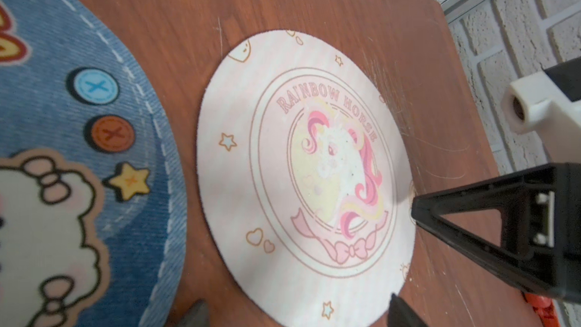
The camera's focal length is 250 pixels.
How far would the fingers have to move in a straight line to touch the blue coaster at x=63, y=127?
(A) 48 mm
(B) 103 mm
(B)
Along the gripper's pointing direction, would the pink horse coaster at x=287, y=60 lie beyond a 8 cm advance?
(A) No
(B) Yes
(B)
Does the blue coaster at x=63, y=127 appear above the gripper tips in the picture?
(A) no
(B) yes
(B)
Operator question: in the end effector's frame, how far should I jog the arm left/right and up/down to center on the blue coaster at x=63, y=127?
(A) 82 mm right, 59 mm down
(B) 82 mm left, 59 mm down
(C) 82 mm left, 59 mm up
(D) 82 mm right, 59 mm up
(C)
